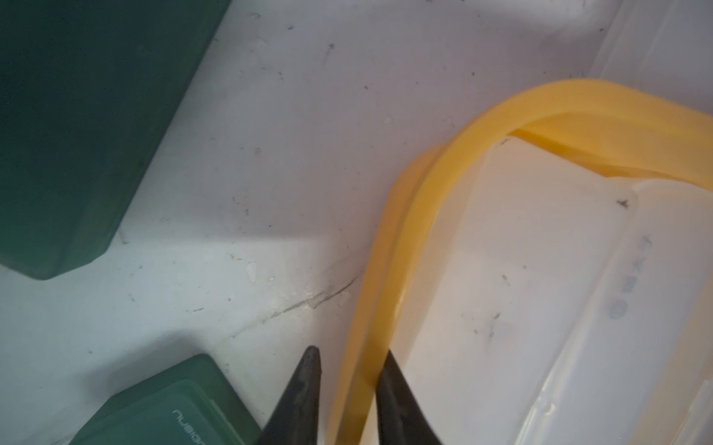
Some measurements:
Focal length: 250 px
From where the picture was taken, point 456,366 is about 10.3 centimeters away.
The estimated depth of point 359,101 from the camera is 12.6 centimeters.
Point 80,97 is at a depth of 9.3 centimeters.
